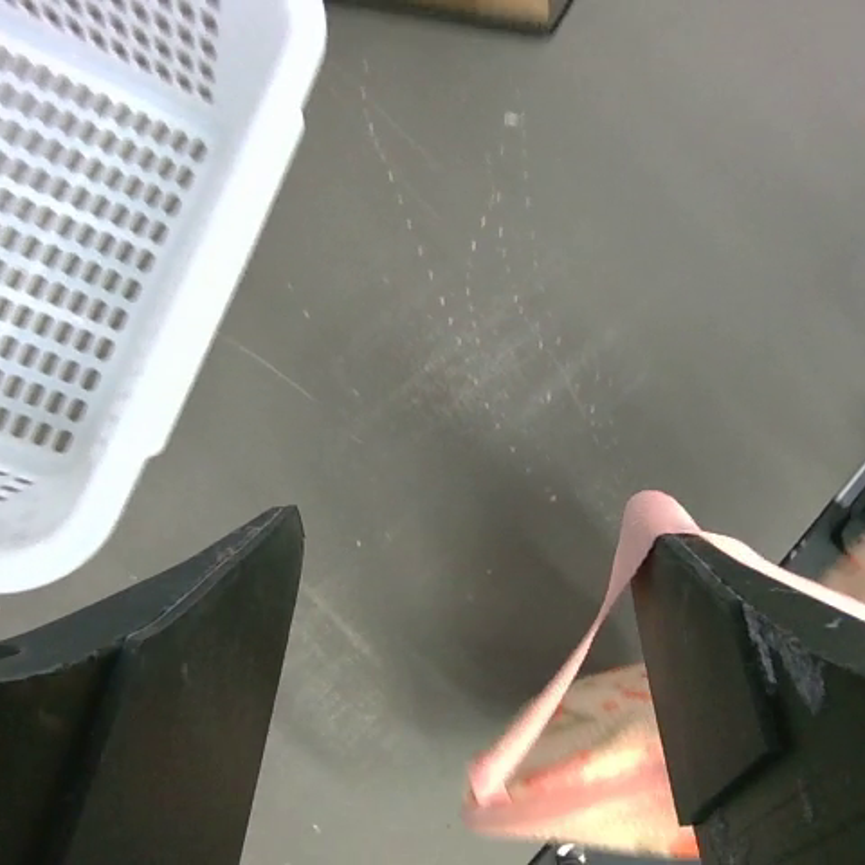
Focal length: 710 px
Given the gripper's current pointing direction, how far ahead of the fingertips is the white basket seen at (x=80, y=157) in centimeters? 23.6 centimeters.
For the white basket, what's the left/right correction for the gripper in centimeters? Left by 18.5 centimeters.
